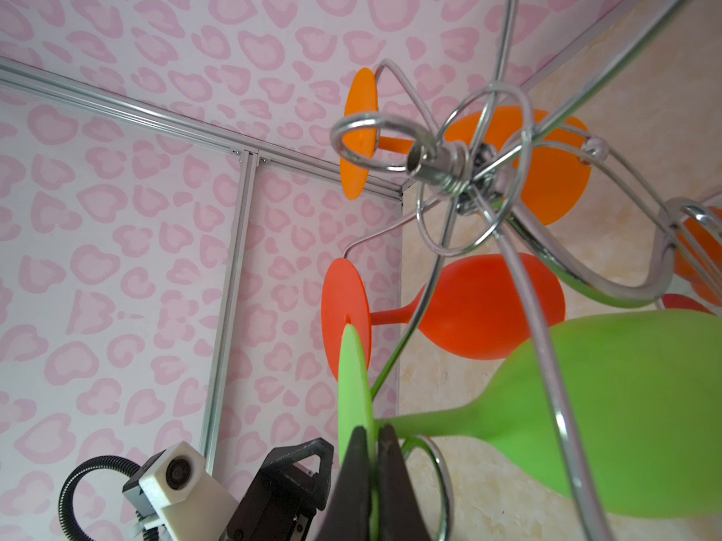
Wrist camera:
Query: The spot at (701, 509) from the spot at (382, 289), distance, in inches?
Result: 28.9 inches
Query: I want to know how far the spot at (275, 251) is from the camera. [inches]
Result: 28.6 inches
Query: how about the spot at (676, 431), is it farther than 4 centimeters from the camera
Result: yep
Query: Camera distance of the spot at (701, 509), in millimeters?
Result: 97 millimeters
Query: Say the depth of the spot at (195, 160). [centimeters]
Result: 68.3 centimeters
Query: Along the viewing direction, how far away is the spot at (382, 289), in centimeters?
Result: 82.9 centimeters
